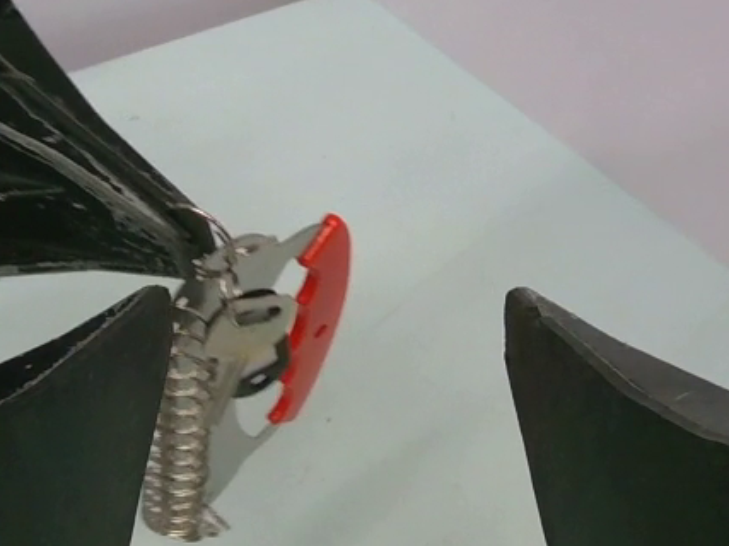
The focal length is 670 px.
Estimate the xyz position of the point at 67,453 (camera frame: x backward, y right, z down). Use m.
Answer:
(-0.094, -0.042, 0.025)

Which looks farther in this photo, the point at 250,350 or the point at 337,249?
the point at 337,249

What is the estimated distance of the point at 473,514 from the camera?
47.8 cm

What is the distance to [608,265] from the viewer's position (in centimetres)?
63.6

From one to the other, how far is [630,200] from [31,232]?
2.082 ft

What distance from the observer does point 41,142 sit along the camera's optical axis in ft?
0.496

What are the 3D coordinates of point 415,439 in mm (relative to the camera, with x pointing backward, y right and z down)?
(-506, 37, 123)

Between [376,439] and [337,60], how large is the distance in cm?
46.5

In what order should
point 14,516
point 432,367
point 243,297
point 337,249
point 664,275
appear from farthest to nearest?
point 664,275 → point 432,367 → point 337,249 → point 243,297 → point 14,516

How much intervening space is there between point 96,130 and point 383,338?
0.412 m

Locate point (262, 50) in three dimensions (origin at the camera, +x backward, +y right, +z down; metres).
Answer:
(-0.771, -0.122, -0.264)

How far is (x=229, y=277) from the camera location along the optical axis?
0.170 metres

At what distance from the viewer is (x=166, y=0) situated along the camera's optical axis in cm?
77.4

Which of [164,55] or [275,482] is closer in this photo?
[275,482]

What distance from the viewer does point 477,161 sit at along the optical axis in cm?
70.0

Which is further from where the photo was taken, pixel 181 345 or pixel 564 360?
pixel 181 345

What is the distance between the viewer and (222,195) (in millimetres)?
626

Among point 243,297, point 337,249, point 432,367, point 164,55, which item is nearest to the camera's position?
point 243,297

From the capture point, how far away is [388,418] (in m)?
0.512

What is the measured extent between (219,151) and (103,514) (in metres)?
0.584

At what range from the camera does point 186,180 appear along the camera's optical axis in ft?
2.075

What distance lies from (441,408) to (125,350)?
42.7 centimetres

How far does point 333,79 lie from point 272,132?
0.118 m
